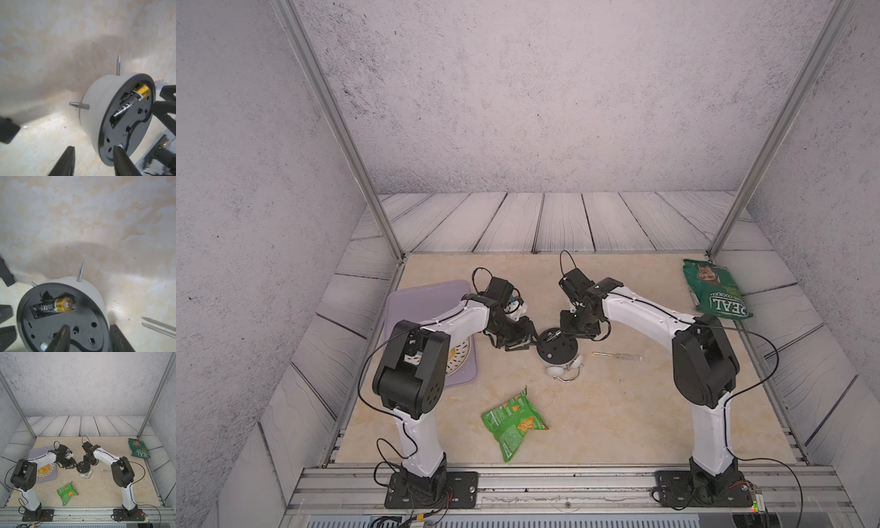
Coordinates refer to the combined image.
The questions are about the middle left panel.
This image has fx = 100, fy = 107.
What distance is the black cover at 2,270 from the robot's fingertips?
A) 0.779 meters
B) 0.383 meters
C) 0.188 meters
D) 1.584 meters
C
